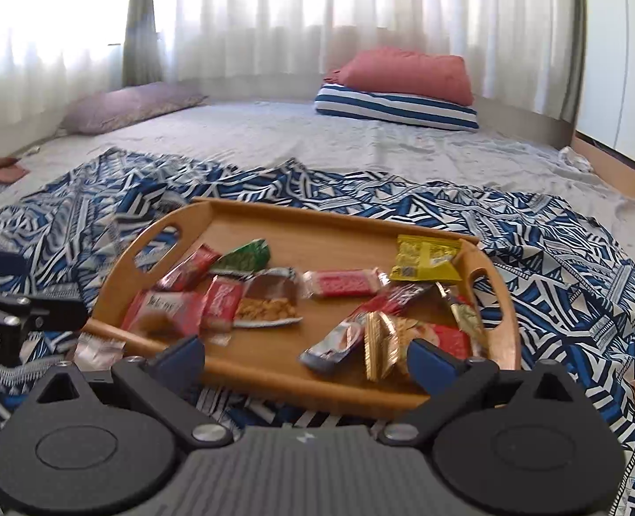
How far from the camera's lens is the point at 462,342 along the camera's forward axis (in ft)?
0.70

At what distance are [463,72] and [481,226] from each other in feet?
3.25

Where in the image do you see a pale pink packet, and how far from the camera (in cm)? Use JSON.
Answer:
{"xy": [99, 351], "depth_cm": 18.8}

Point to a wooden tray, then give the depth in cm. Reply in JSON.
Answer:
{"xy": [276, 382], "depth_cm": 19.7}

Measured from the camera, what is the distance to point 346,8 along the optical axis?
4.001ft

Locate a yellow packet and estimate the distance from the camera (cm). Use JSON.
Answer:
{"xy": [427, 255], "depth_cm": 33.8}

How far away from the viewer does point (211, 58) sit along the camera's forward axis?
1.43 meters

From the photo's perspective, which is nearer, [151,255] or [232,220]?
[151,255]

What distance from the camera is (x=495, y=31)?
1105mm

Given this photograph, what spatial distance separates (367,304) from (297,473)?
0.23m

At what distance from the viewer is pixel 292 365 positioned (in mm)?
230

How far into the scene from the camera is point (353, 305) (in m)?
0.29

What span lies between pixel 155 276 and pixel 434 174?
0.57m

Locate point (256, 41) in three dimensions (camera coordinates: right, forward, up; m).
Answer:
(-0.295, 1.361, 1.076)

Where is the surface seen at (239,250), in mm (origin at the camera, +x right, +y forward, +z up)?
(-73, 304, 7)

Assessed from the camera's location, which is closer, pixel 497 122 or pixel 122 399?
pixel 122 399

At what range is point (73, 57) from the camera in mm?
975

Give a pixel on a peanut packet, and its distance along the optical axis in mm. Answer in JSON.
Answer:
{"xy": [399, 339], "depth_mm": 213}

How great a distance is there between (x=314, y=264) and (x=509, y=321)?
0.20 m

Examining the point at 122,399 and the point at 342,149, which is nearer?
the point at 122,399

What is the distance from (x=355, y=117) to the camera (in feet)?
3.74
